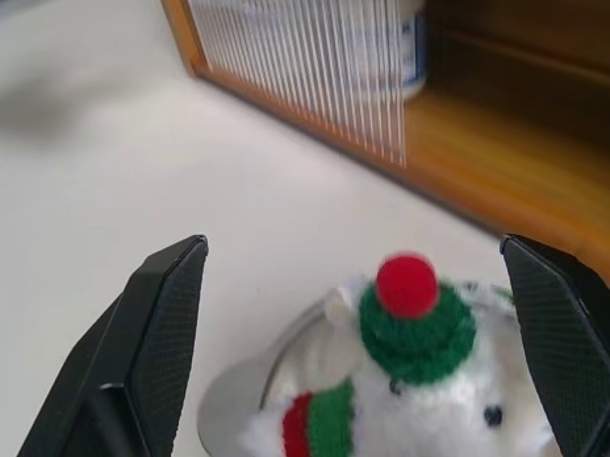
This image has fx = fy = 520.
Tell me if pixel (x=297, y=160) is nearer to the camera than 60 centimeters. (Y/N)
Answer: Y.
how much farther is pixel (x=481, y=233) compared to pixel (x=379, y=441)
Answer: 12.8 centimeters.
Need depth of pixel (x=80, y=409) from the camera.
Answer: 6.6 centimeters.
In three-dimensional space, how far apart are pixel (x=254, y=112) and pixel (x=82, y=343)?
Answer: 36.2 centimeters.
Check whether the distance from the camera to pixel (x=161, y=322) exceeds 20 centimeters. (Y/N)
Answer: N.
